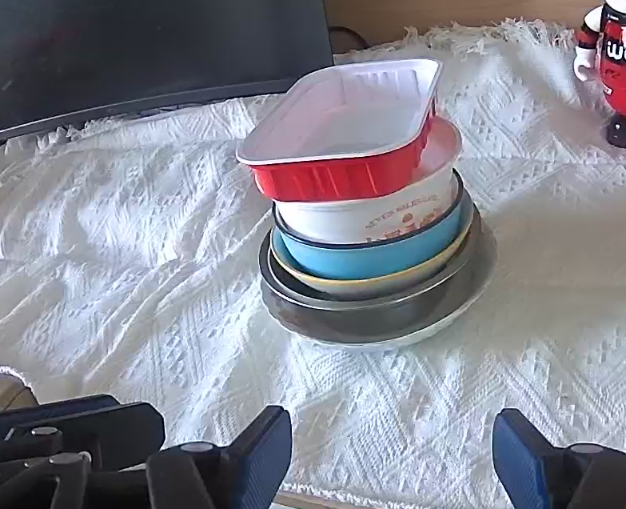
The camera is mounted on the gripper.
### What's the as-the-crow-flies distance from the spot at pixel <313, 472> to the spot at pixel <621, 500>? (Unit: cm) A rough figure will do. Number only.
32

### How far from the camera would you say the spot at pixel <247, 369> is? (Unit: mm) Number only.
451

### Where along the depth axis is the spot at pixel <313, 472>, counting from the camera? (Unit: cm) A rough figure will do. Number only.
37

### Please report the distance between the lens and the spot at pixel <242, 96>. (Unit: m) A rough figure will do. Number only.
0.72

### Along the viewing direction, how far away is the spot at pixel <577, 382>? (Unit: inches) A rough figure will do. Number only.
14

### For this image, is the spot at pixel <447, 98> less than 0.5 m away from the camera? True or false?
false

